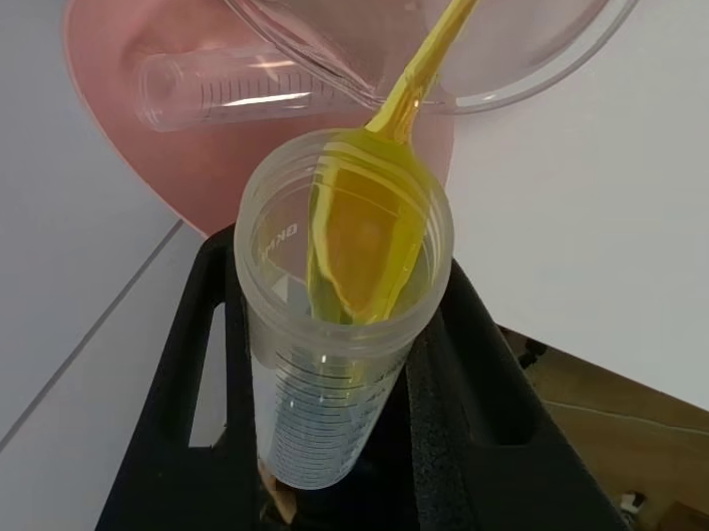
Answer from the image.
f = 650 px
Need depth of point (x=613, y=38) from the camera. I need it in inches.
8.6
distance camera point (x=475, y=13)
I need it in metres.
0.238
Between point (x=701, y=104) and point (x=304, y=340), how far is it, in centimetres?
17.9
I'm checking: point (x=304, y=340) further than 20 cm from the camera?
nope
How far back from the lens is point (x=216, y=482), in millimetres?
73
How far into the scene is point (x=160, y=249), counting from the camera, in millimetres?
442
